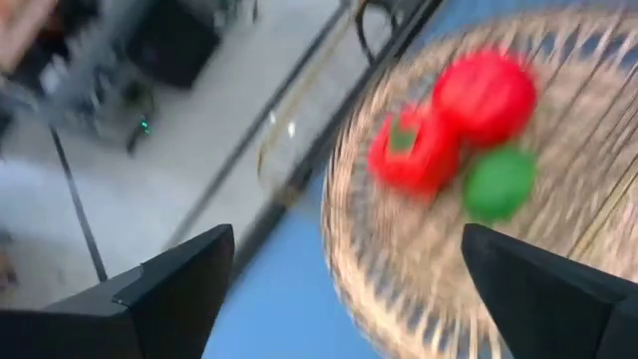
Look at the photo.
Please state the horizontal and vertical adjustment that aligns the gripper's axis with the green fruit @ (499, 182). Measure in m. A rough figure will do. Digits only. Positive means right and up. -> (0.12, -0.03)
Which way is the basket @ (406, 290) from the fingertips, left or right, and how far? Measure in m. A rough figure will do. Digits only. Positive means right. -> 0.07
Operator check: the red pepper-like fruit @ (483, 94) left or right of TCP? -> right
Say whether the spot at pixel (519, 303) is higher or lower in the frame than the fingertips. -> lower
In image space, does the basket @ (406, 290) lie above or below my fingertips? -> below
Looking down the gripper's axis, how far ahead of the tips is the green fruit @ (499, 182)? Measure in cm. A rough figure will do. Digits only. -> 13
